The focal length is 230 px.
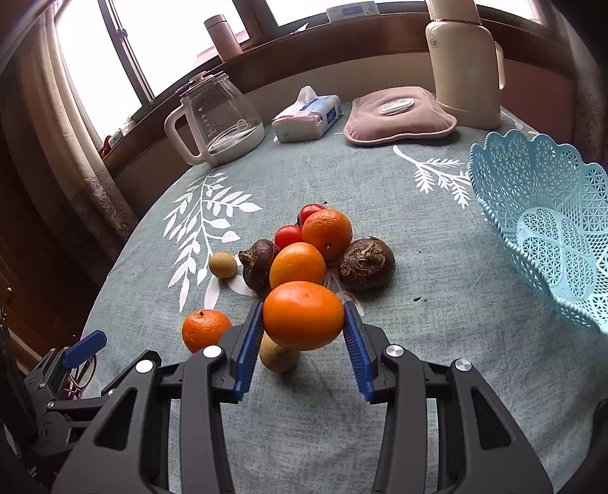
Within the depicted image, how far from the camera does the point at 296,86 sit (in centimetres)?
50.2

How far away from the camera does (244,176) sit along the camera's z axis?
0.353 m

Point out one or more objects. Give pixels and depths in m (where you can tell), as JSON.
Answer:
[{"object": "lacy blue fruit basket", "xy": [551, 236]}, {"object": "orange", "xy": [304, 314], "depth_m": 0.103}]

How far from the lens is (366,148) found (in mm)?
291

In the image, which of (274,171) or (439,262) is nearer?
(439,262)

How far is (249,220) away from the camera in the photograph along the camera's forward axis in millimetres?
272

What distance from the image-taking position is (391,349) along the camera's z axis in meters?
0.075

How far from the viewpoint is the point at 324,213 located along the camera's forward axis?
0.176 meters

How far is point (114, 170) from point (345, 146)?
1031mm

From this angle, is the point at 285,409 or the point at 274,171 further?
the point at 274,171

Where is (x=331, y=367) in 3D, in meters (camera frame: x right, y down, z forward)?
(0.018, 0.074, 0.132)

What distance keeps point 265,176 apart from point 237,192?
0.155 ft

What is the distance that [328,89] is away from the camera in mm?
496

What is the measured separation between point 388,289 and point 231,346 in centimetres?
11.5

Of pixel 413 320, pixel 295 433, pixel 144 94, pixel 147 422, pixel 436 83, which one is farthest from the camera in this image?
pixel 144 94

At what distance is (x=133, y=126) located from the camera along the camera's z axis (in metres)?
0.680

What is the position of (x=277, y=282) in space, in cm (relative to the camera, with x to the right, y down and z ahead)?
(-1.7, 2.3, 16.2)
